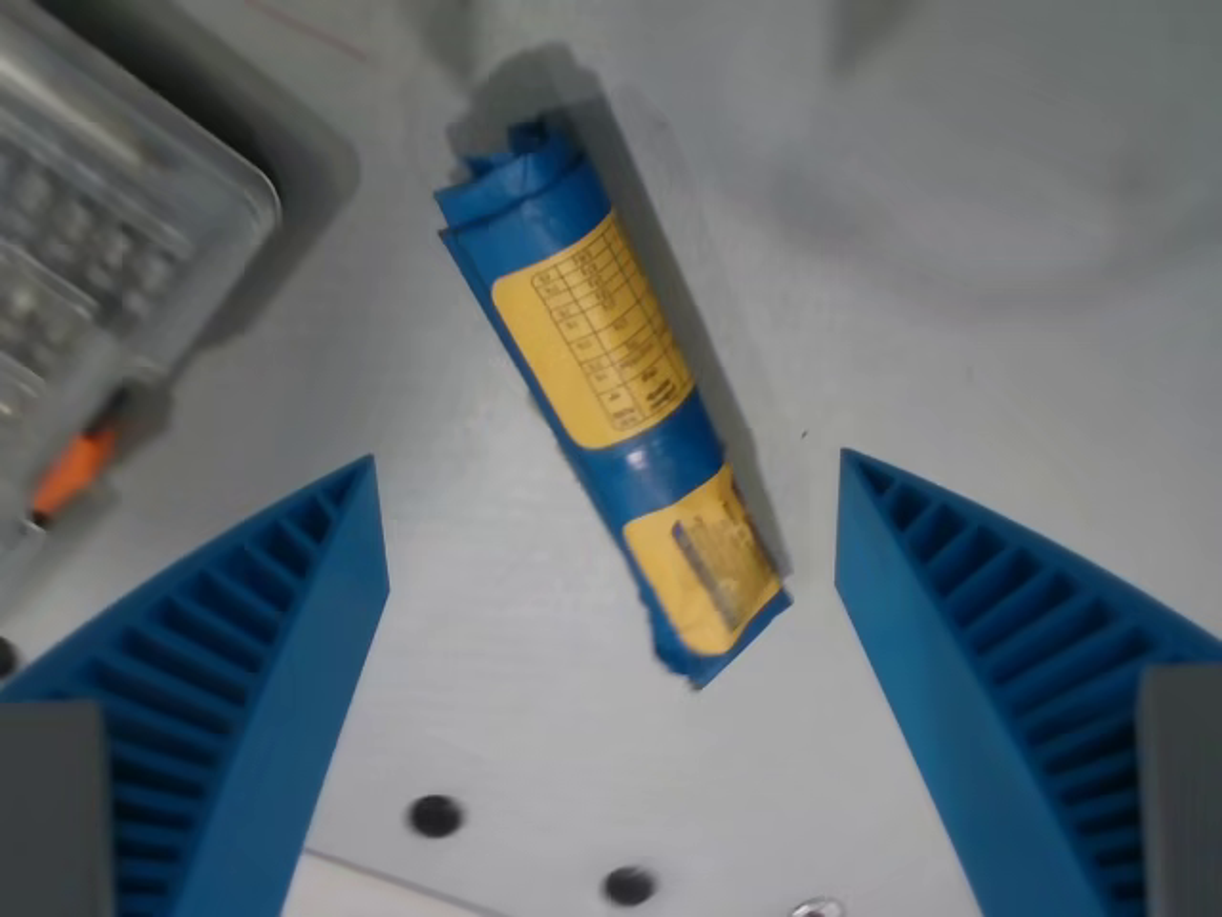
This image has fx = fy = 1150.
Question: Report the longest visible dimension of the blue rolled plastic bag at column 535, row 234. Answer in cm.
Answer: approximately 14.3 centimetres

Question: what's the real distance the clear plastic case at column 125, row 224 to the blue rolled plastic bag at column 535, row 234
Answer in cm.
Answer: approximately 9.2 centimetres

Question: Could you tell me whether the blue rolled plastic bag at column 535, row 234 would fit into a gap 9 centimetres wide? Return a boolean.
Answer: true

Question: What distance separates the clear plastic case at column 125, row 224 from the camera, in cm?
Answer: approximately 26.0 centimetres

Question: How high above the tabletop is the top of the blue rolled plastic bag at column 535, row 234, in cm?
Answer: approximately 2.9 centimetres

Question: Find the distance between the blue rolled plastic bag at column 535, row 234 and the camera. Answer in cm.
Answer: approximately 25.7 centimetres

